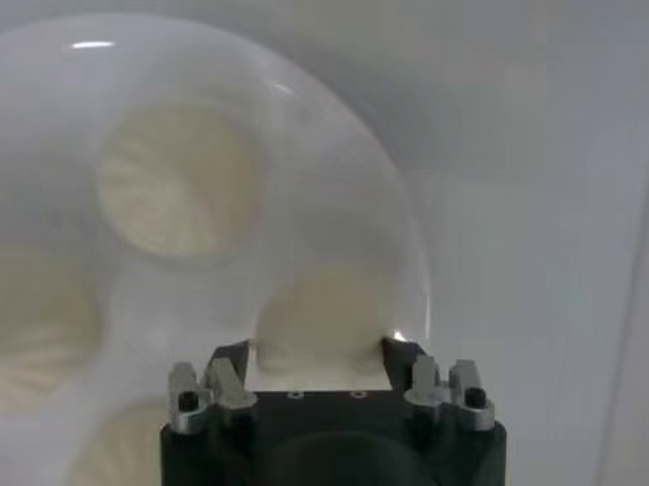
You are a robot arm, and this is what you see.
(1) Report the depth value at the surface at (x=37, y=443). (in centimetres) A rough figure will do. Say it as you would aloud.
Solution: Twenty-one centimetres.
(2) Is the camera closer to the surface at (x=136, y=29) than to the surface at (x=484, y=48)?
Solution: Yes.
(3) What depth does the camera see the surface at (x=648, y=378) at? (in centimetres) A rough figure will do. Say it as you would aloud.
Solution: Thirty-five centimetres.
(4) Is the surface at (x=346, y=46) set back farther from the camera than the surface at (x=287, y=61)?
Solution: Yes.
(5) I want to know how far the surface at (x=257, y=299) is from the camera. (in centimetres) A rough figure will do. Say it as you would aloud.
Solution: Twenty-five centimetres.
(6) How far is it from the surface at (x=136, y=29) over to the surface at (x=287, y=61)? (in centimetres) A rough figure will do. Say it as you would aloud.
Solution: Seven centimetres.
